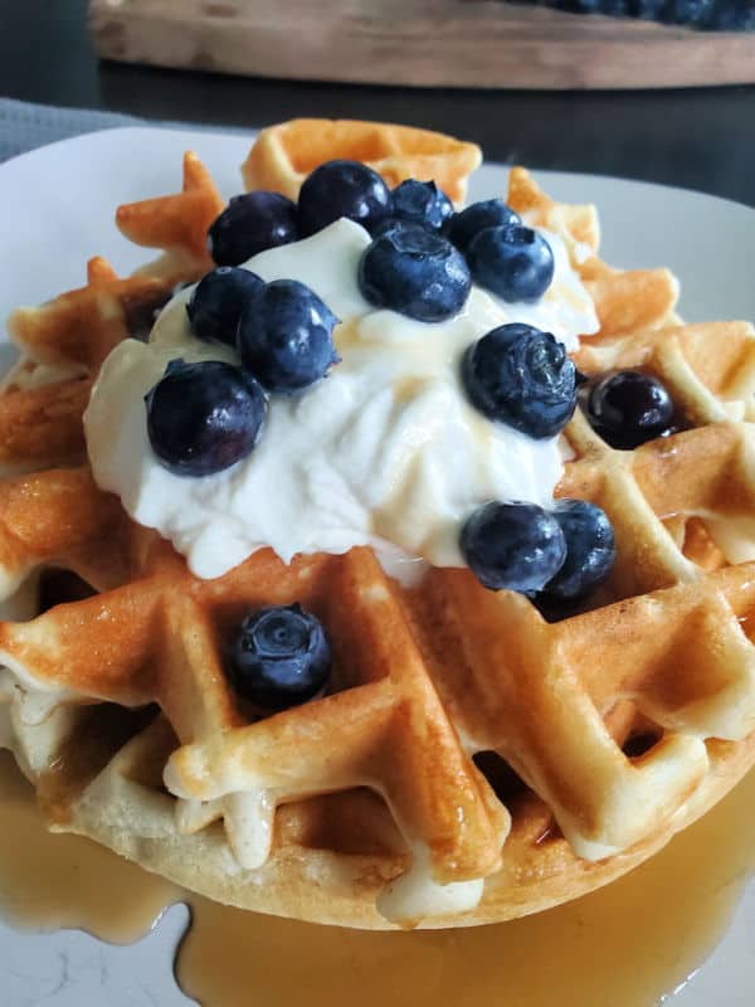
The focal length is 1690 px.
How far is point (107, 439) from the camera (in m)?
0.237
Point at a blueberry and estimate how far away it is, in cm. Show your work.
Pixel: (204, 417)
Opposite edges: (152, 450), (256, 383)
Apparent span = √((256 − 152)² + (450 − 383)²) = 124 px
True span ≈ 1.6 cm
Distance = focal length × true span / apparent span = 1690 × 1.6 / 124 = 21.8 cm
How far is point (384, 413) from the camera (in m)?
0.228
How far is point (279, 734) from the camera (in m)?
0.220
